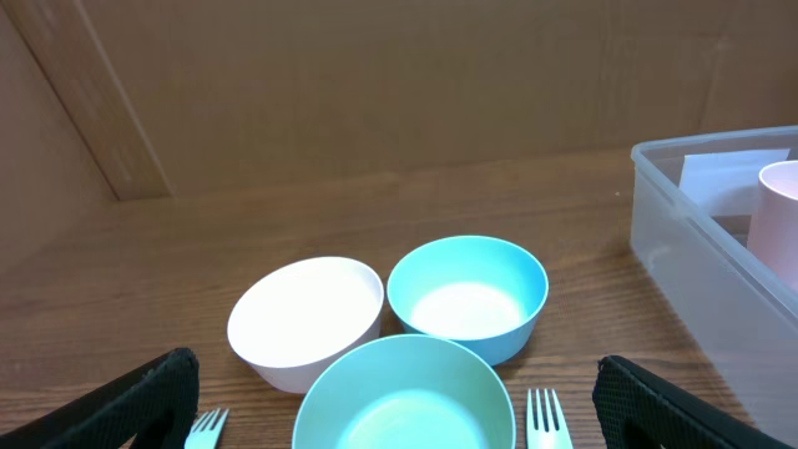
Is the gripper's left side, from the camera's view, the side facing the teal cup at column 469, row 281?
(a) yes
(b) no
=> (b)
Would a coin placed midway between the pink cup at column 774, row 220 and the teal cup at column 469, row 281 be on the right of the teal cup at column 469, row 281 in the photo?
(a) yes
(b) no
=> (a)
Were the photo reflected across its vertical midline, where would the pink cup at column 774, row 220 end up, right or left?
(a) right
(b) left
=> (b)
